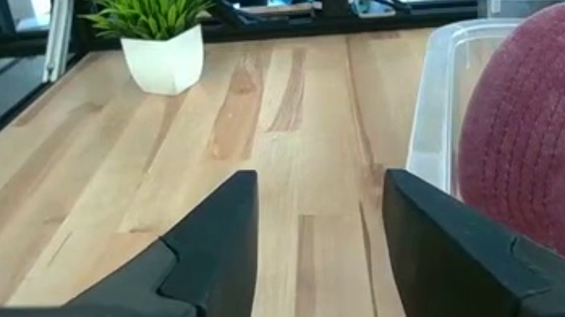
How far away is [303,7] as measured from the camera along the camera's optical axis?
77.4 cm

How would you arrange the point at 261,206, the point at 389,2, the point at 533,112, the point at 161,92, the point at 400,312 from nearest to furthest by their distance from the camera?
the point at 533,112 < the point at 400,312 < the point at 261,206 < the point at 161,92 < the point at 389,2

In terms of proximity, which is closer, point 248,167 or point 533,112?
point 533,112

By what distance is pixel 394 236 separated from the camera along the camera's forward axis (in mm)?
100

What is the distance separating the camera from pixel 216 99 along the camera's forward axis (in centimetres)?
57.7

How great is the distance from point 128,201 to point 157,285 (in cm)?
37.3

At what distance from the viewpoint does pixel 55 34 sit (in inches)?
27.78

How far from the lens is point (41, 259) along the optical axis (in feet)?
1.202

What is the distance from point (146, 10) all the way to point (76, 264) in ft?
0.949

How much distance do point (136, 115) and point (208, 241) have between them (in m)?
0.511

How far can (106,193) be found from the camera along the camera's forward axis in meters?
0.433

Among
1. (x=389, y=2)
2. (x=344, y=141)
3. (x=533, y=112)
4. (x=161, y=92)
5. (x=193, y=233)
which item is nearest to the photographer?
(x=193, y=233)

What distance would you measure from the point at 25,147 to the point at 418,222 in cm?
50.8

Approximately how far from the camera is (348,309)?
12.09 inches

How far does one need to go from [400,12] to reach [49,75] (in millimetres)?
490

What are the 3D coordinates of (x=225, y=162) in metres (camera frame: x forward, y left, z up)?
(0.461, 0.049, -0.003)

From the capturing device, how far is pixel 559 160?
213mm

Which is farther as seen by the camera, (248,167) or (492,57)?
(248,167)

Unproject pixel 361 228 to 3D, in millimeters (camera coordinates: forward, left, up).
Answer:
(367, -54, -48)

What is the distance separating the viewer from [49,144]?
1.696 ft

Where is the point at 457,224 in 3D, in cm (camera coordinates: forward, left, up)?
(8.0, -2.6, -1.0)

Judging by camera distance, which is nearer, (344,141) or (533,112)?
(533,112)

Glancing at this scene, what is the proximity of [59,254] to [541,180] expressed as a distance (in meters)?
0.308
